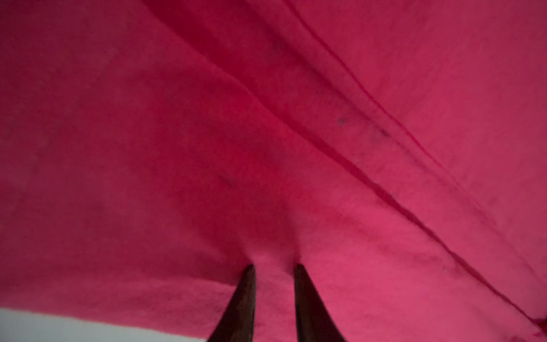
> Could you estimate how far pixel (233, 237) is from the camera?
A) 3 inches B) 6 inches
A
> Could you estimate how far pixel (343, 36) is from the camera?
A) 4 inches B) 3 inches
B
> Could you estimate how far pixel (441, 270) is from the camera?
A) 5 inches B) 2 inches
A
